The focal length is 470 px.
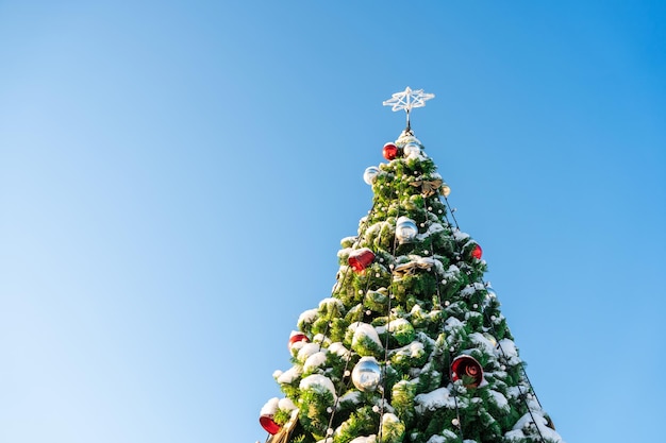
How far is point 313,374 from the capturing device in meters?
5.21

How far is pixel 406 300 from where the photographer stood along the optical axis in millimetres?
6160

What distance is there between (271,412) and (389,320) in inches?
72.7

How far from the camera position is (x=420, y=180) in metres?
7.85

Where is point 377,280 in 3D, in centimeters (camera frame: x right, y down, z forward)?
(62, 83, 654)

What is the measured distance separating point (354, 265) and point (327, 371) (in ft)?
5.37

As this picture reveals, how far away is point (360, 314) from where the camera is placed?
6.03m

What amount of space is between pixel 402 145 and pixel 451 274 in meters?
3.37

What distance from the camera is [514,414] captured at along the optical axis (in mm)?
5402

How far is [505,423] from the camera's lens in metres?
5.14

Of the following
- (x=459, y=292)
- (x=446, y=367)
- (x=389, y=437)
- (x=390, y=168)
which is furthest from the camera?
(x=390, y=168)

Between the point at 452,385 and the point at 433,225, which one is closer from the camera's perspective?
the point at 452,385

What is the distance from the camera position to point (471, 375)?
5.03 meters

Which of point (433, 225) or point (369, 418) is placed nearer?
point (369, 418)

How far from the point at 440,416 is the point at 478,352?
98 centimetres

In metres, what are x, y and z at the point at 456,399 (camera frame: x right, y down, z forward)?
(1.28, 1.84, 4.82)

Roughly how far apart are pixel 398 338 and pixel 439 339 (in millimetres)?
482

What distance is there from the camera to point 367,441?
4.46m

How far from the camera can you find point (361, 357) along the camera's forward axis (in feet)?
17.9

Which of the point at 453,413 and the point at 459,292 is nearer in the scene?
the point at 453,413

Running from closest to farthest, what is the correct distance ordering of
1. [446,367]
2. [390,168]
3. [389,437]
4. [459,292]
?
[389,437] < [446,367] < [459,292] < [390,168]

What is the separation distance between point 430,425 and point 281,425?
198 centimetres

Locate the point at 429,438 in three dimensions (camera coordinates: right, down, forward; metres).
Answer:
(0.96, 2.15, 4.64)
